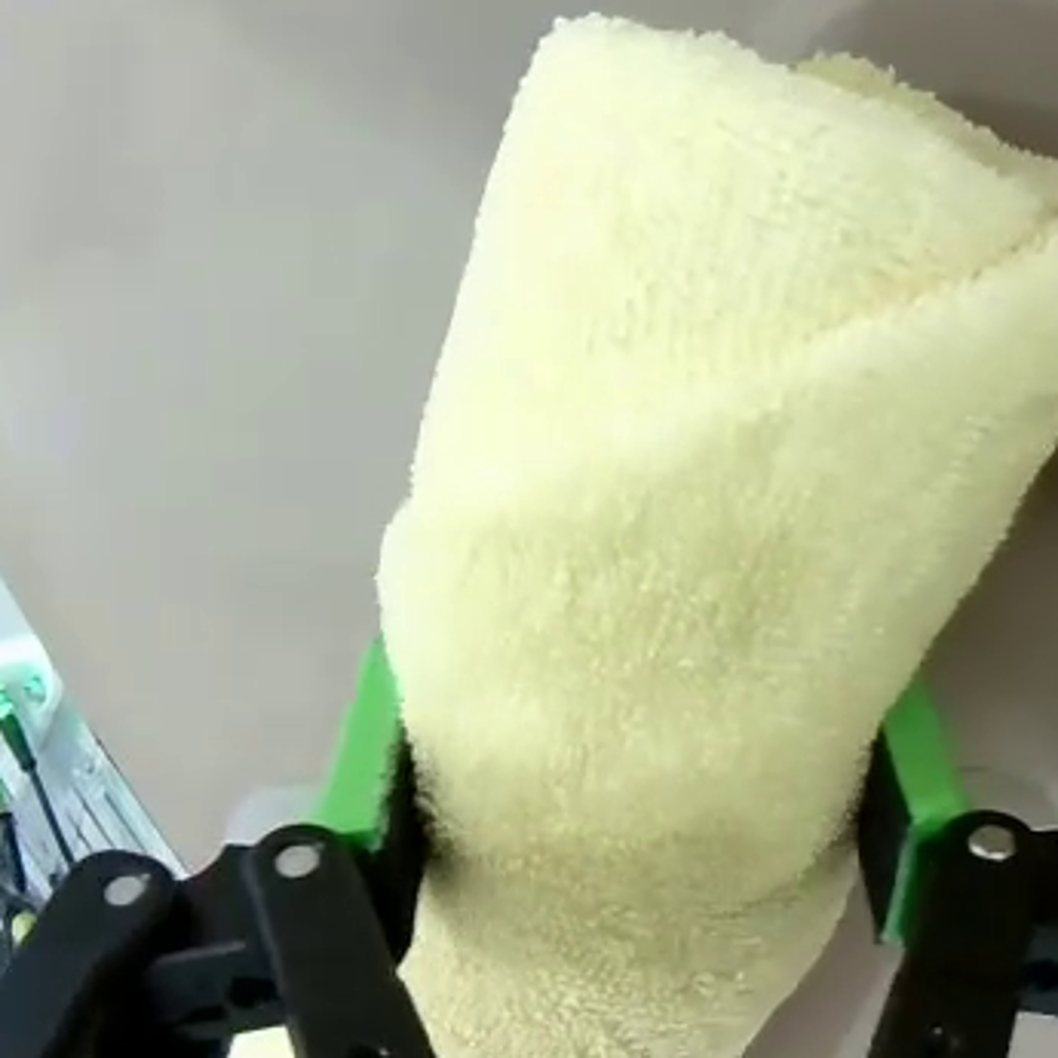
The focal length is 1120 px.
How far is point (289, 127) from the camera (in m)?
0.25
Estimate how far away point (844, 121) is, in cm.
11.1
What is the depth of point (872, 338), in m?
0.11
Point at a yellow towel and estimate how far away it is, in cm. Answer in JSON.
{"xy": [783, 323], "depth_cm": 11.2}
